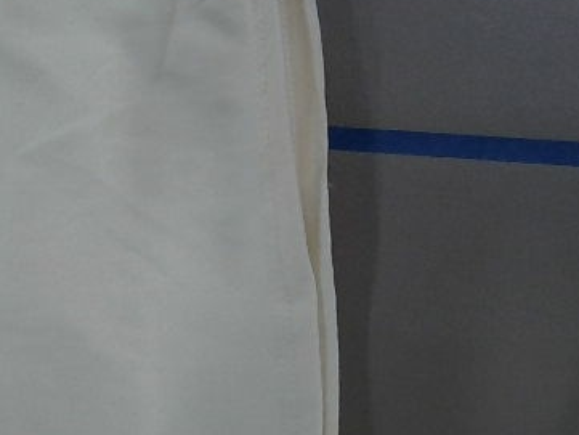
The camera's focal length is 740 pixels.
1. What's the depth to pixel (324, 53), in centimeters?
Around 32 cm
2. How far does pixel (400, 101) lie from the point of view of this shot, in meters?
Around 0.31 m
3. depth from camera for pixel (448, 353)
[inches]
Around 12 in
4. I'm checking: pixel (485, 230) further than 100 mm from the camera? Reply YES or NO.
YES
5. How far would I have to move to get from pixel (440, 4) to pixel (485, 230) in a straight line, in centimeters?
Around 10 cm
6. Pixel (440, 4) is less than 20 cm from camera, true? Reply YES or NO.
NO
